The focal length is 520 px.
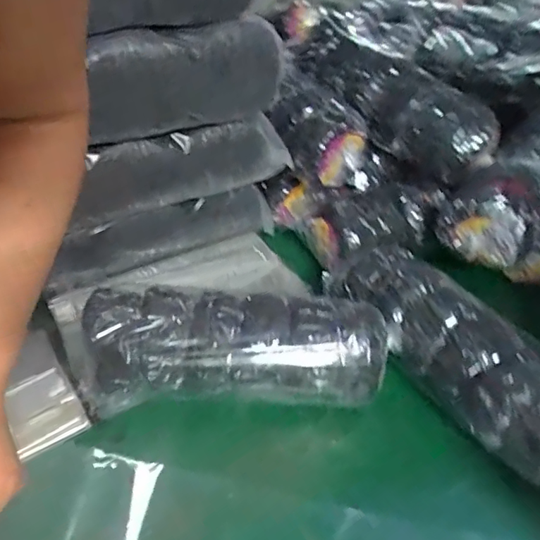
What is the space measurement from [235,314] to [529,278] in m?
0.738

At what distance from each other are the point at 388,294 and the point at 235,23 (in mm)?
580

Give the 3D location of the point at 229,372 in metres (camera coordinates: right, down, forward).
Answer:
(-0.072, 0.182, 0.917)

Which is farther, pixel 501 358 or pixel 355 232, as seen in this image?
pixel 355 232

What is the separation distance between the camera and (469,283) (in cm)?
109.5

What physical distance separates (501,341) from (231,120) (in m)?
0.676

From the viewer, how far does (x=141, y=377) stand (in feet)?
2.976

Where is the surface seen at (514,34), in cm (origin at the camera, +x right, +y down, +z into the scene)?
(57.3, -55.2, 121.1)

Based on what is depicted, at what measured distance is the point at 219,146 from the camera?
3.589 feet

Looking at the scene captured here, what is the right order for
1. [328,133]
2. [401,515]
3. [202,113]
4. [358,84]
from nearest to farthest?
1. [401,515]
2. [202,113]
3. [328,133]
4. [358,84]

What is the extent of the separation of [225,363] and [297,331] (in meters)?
0.138

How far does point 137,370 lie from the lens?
901mm

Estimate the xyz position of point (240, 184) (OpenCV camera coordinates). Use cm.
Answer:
(-6.7, -19.5, 117.5)

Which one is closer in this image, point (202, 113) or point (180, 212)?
point (202, 113)

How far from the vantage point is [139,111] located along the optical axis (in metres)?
0.914

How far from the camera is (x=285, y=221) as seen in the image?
1.346 m

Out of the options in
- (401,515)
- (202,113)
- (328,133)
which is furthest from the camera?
(328,133)

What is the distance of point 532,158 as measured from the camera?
121.6 cm

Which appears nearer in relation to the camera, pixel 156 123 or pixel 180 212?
pixel 156 123

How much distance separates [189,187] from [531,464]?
31.99 inches

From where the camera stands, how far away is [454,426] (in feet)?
3.184

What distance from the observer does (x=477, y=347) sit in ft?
3.006

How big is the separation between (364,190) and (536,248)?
426 millimetres
